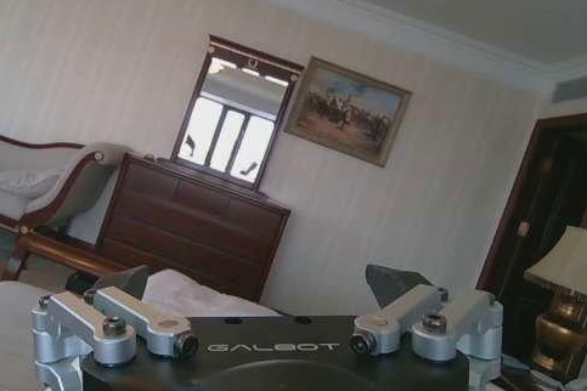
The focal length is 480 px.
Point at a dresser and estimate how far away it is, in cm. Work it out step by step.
Location: (178, 219)
Edges: (110, 201), (273, 254)
Apparent span = sqrt((273 - 110)^2 + (254 - 201)^2) = 171 px
Actual span ≈ 112.8 cm
Depth = focal length * actual span / apparent span = 480 * 112.8 / 171 = 316.6 cm
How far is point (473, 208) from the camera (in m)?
3.569
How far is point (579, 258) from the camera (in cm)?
222.4
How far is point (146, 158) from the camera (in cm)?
322.5
